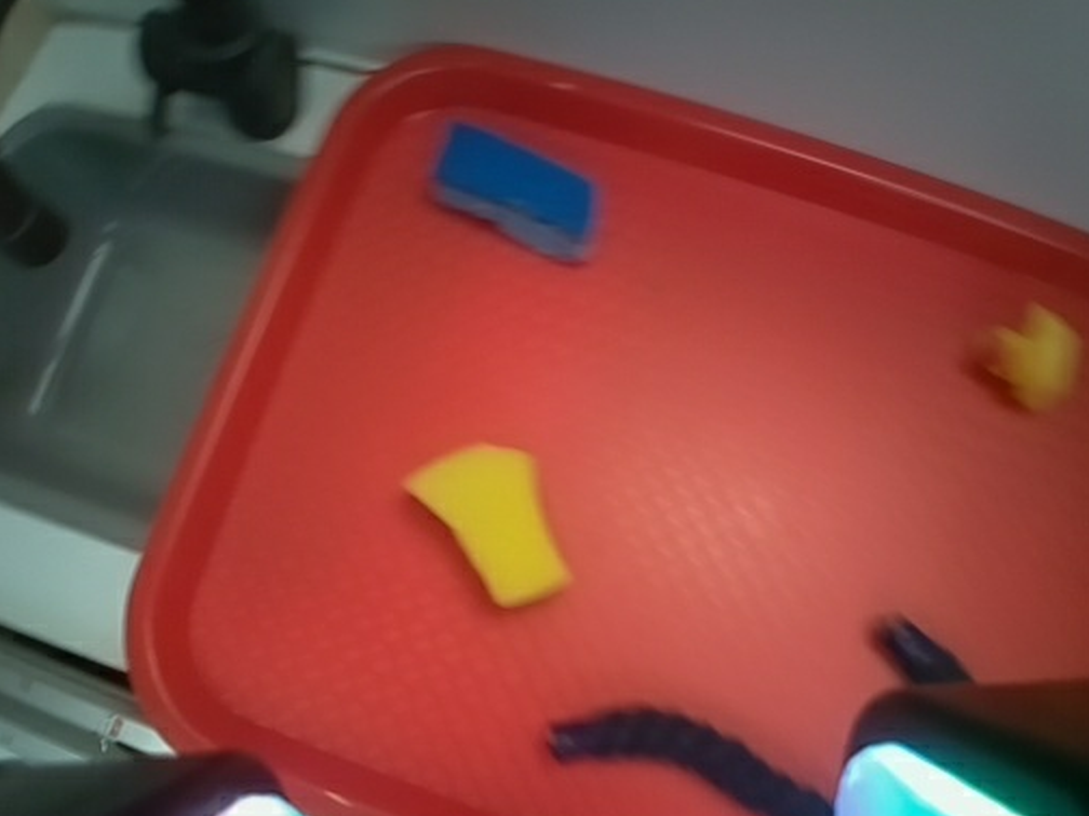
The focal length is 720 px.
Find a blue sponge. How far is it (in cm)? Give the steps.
Pixel: (491, 178)
Opposite edges: (440, 154), (593, 230)
Apparent size = sqrt((593 - 440)^2 + (230 - 154)^2) = 171 px
Real size ≈ 6.7 cm
Distance = focal length * real size / apparent size = 720 * 6.7 / 171 = 28.2 cm
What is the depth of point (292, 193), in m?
0.290
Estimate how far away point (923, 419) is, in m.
0.267
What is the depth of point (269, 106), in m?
0.277
